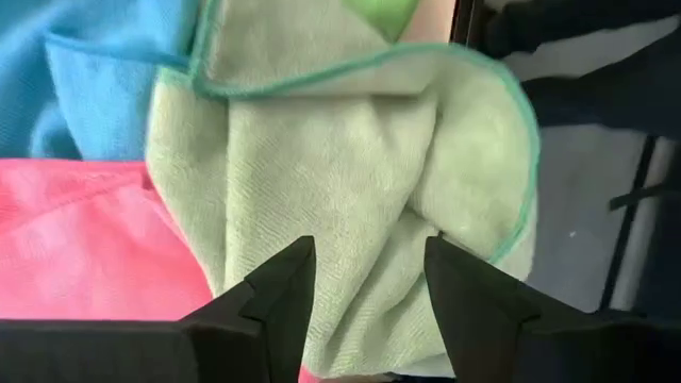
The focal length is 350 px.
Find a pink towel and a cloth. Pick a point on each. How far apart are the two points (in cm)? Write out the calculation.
Pink towel: pixel (98, 264), depth ≈ 16.4 cm
Cloth: pixel (355, 143), depth ≈ 17.3 cm
Offset across the image ≈ 13.7 cm
Depth offset = 17.3 - 16.4 = 0.9 cm
Straight-line distance = √(offset across the image² + depth offset²) = √(13.7² + 0.9²) = 13.7 cm
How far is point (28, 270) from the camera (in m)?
0.158
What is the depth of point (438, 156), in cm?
19.1
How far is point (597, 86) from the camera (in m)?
0.647
